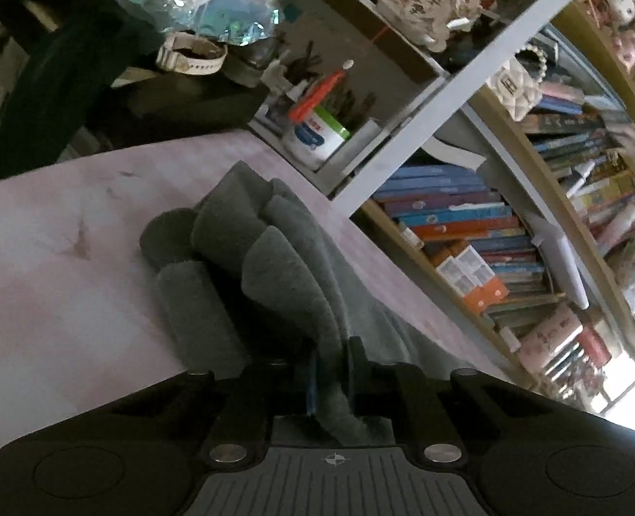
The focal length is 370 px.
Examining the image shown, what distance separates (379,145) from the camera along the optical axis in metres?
0.621

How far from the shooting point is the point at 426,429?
65 millimetres

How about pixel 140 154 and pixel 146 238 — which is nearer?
pixel 146 238

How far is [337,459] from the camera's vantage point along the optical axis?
58 millimetres

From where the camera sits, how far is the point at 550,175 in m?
0.557

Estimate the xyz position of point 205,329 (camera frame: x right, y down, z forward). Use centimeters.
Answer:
(-4.6, 2.9, 14.2)

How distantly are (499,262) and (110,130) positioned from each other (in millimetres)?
711

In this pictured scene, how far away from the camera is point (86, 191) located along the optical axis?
0.564 feet

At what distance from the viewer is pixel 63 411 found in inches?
3.59

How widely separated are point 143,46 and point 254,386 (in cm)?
32.8

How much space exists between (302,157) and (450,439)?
605 millimetres

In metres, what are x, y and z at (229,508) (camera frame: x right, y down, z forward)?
(-0.014, 0.038, 0.045)

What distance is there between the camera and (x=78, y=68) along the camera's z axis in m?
0.236

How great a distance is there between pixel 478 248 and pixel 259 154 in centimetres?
47.2

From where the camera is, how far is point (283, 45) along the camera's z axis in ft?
2.212

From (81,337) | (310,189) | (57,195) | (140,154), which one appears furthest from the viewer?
(310,189)

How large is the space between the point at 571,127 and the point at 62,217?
0.803m

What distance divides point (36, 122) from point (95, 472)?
1.056 feet

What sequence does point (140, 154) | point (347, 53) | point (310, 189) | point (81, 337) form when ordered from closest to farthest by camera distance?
1. point (81, 337)
2. point (140, 154)
3. point (310, 189)
4. point (347, 53)

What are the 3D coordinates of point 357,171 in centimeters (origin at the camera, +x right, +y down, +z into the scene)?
(6.4, -14.0, 58.3)

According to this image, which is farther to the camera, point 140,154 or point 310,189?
point 310,189

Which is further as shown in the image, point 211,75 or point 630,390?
point 630,390

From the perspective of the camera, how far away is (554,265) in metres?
0.646
